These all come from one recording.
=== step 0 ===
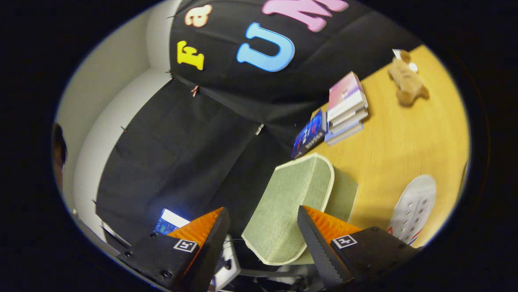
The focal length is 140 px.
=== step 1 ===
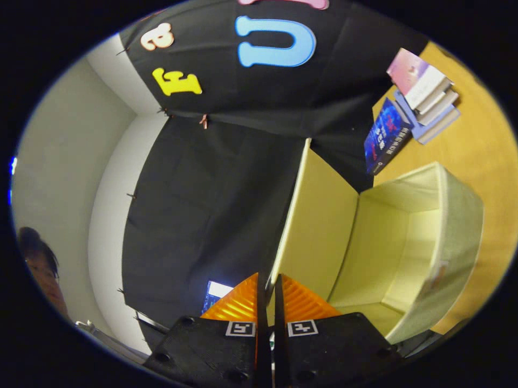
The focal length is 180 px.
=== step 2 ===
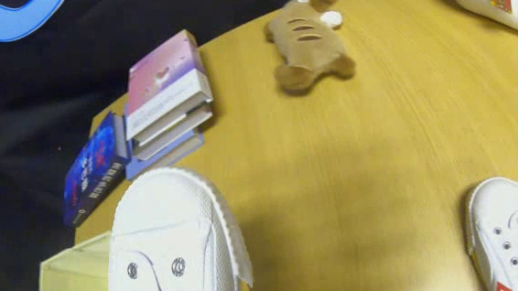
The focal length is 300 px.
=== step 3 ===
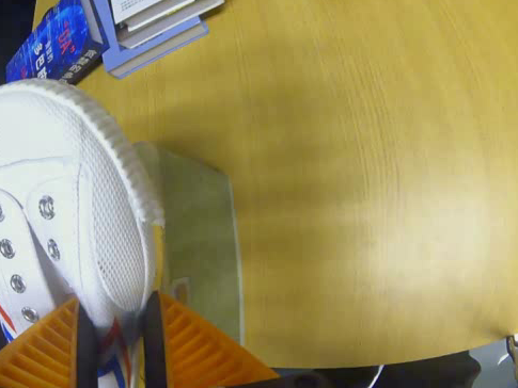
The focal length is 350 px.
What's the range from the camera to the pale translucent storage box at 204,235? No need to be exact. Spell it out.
Twelve inches

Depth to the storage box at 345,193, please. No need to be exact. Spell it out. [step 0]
Ten inches

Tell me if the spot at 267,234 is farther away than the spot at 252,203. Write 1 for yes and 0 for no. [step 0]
0

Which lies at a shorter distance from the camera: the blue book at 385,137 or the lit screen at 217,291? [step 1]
The blue book

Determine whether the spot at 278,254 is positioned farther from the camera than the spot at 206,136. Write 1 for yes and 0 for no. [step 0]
0

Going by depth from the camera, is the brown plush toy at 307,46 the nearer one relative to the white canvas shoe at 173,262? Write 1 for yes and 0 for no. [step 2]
0

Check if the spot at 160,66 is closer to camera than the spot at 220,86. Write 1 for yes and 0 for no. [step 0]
0

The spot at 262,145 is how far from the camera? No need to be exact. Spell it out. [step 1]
Forty-four inches

